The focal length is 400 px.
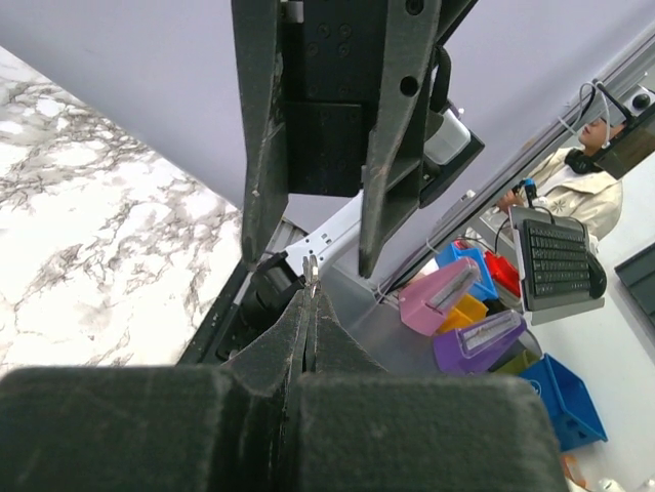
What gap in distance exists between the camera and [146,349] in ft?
1.769

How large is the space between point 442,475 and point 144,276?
0.650 metres

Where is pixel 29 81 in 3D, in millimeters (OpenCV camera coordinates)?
(-547, -301, 735)

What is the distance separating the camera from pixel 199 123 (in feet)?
2.698

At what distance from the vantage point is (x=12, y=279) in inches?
19.47

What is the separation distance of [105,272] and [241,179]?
14.79 inches

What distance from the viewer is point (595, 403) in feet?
7.058

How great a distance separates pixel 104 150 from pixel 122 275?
0.284m

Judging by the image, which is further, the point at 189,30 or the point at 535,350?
the point at 535,350

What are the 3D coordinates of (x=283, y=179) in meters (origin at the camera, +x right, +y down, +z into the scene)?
(-0.022, -0.032, 0.198)

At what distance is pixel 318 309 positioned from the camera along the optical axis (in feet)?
0.415

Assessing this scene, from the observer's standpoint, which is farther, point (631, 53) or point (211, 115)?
point (211, 115)

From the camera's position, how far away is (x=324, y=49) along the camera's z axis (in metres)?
0.186

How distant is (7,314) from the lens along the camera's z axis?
0.467 metres

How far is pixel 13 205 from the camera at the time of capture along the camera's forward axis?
1.835 ft

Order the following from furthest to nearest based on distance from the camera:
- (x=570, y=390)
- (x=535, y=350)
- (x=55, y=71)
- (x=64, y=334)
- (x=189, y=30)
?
(x=535, y=350)
(x=570, y=390)
(x=55, y=71)
(x=189, y=30)
(x=64, y=334)

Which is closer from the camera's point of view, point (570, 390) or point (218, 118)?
point (218, 118)

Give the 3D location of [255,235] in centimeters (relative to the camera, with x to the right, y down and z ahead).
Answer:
(-2.8, -0.4, 15.9)

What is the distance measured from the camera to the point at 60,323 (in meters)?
0.495

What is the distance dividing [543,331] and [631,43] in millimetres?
2447

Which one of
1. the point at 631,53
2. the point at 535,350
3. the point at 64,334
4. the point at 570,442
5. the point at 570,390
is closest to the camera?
the point at 64,334

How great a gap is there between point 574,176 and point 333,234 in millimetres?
1290

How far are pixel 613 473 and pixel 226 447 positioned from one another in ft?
8.400
